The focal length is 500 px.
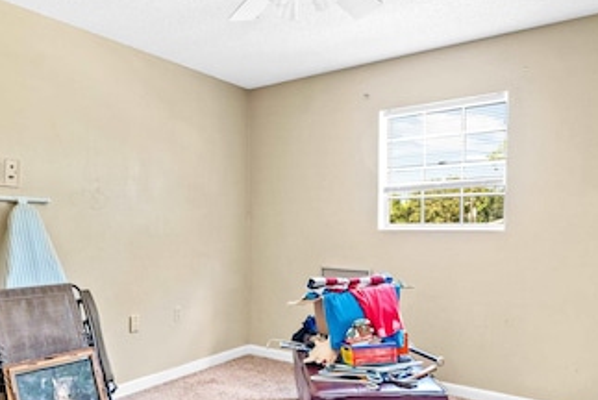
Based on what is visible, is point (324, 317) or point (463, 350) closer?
point (324, 317)

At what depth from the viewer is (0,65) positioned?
2814 millimetres

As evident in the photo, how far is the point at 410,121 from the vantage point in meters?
3.84

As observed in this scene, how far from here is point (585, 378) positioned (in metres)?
3.04

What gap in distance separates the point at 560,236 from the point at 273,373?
2295 millimetres

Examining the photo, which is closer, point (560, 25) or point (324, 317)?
point (324, 317)

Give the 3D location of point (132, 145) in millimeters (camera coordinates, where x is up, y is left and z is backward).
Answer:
(380, 1187, -3555)

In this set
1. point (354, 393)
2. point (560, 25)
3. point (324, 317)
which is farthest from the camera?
point (560, 25)

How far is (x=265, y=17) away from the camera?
10.1ft

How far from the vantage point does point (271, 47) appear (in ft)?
11.7

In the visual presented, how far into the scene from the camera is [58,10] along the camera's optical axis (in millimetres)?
2945

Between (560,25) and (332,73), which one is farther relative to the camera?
(332,73)

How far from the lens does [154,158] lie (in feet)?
12.2

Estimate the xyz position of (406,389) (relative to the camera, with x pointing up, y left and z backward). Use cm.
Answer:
(-87, -49, -229)

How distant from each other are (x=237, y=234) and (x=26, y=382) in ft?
7.63

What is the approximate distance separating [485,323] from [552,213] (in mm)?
827

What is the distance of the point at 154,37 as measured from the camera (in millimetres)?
3377

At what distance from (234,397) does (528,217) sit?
227 centimetres

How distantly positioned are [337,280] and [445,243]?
106 cm

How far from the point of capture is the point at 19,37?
9.50 feet

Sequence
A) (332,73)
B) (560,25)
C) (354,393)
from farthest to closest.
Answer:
(332,73) > (560,25) > (354,393)

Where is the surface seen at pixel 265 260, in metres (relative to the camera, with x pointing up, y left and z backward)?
(-0.55, 0.31, -4.49)

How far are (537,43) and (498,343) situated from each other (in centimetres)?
194
